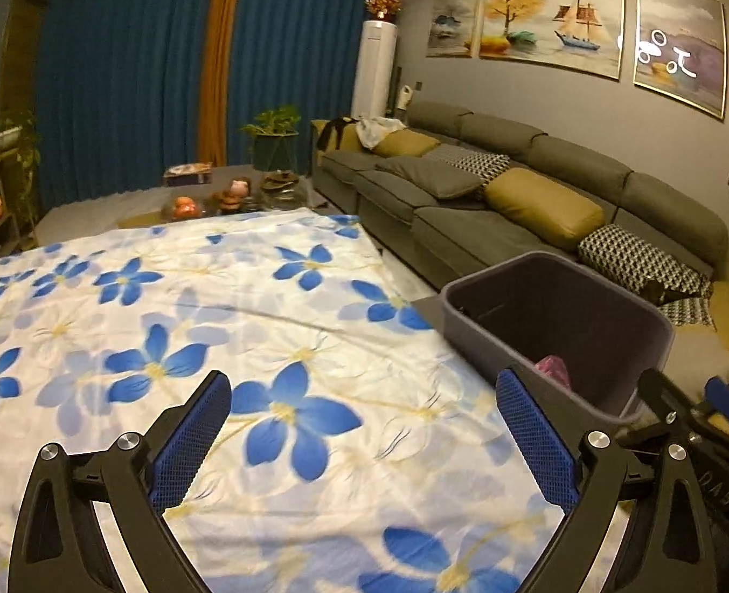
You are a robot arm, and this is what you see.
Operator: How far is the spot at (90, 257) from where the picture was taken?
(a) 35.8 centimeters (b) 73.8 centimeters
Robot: a
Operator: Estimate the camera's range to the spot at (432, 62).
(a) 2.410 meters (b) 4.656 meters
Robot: a
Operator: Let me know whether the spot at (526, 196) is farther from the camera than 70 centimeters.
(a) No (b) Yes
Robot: b
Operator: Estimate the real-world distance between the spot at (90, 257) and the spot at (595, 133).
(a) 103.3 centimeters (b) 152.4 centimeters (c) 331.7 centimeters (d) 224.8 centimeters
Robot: d
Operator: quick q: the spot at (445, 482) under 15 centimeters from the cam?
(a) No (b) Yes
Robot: a
